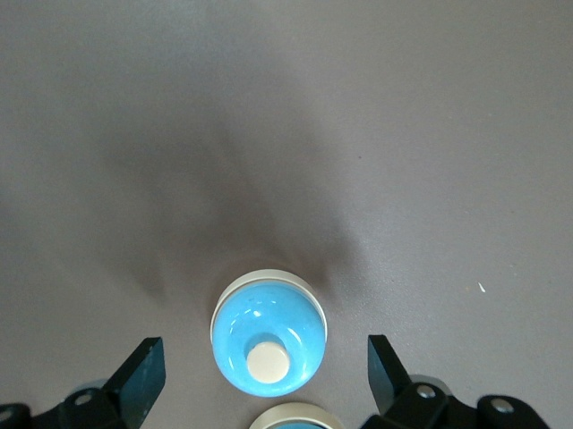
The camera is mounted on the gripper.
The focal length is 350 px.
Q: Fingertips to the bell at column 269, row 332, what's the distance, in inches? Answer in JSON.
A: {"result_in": 0.3}
